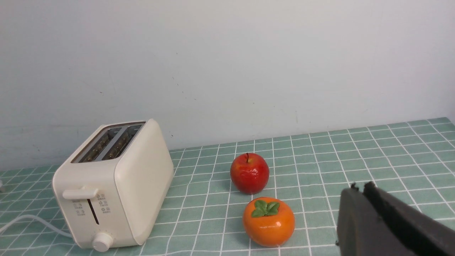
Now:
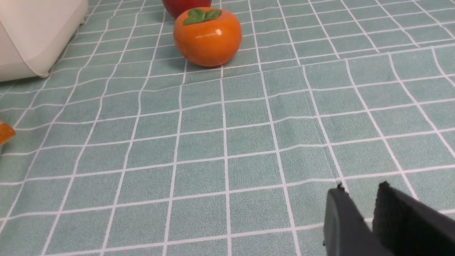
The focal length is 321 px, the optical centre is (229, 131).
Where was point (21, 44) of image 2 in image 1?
[133, 225]
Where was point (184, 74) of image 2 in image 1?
[249, 250]
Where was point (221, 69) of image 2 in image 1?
[279, 248]
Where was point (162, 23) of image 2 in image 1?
[229, 192]
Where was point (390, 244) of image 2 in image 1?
on the gripper
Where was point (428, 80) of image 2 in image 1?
out of view
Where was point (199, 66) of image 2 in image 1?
[261, 244]
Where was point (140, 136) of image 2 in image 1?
out of view
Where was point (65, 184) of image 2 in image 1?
out of view
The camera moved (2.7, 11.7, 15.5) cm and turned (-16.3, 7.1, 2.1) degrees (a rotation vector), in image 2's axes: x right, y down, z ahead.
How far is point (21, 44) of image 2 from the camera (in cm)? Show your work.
Same point in image 1: (133, 225)
Lens distortion: small
Without the rotation = (133, 225) rotated by (16.3, -7.1, -2.1) degrees = (95, 137)
Disparity in y = 137 - 44 = 93 px
Pixels from centre = 137 - 131 = 6 px
Depth = (focal length * move down - pixels from centre * move ahead) / disparity = (321 * 11.7 - 6 * 15.5) / 93 = (3755.7 - 93) / 93 = 3662.7 / 93 = 39.4 cm
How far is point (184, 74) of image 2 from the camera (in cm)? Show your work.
Same point in image 1: (249, 250)
Lens distortion: small
Without the rotation = (249, 250) rotated by (16.3, -7.1, -2.1) degrees = (211, 154)
Disparity in y = 154 - 74 = 80 px
Pixels from centre = 154 - 131 = 23 px
Depth = (focal length * move down - pixels from centre * move ahead) / disparity = (321 * 11.7 - 23 * 15.5) / 80 = (3755.7 - 356.5) / 80 = 3399.2 / 80 = 42.5 cm
